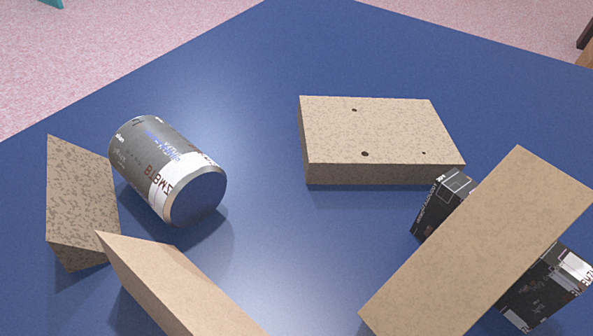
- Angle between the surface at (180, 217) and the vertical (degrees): 0
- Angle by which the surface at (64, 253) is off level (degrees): 90
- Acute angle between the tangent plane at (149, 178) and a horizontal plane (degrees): 51
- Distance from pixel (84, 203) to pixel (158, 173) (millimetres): 86
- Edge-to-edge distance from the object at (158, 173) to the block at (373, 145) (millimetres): 93
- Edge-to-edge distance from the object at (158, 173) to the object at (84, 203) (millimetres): 18
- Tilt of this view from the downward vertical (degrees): 45
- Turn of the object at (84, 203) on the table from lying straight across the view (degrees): 66
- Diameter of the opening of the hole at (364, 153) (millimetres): 9
